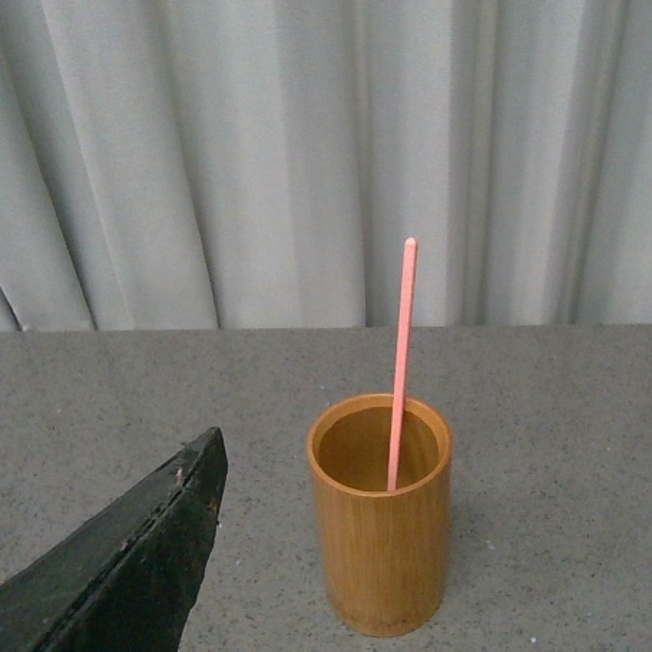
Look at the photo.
The gap between the jaw tips and the cup is about 22.0 cm.
